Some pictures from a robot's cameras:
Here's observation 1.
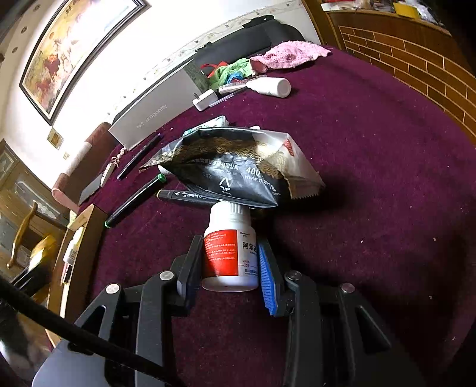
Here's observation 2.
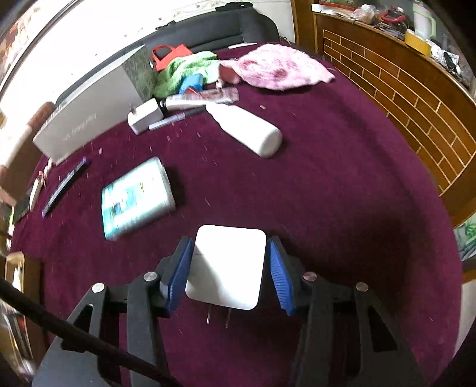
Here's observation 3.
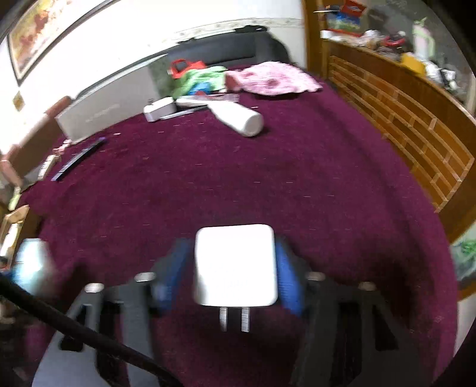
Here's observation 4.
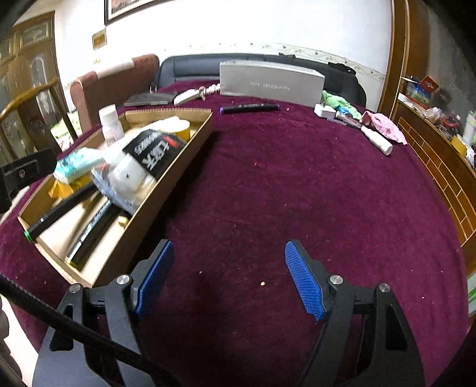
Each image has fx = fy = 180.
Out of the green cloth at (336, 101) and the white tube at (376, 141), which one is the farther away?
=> the green cloth
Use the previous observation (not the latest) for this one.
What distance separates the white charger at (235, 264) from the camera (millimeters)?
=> 93 mm
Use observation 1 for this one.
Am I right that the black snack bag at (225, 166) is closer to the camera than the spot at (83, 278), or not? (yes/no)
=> yes
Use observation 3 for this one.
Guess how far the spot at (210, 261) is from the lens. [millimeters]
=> 97 mm
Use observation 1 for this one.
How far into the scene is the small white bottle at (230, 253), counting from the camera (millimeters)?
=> 94 mm
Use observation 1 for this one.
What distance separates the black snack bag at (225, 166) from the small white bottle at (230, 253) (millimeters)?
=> 48 mm
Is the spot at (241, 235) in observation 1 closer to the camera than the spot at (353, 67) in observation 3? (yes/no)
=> yes
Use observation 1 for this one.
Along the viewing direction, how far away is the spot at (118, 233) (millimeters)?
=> 243 mm
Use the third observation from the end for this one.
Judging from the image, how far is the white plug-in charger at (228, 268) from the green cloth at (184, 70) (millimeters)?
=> 332 mm
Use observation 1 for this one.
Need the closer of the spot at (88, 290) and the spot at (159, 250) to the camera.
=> the spot at (159, 250)
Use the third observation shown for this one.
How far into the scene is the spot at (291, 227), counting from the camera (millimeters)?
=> 126 mm
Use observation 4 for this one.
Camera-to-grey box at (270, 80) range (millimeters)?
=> 399 mm
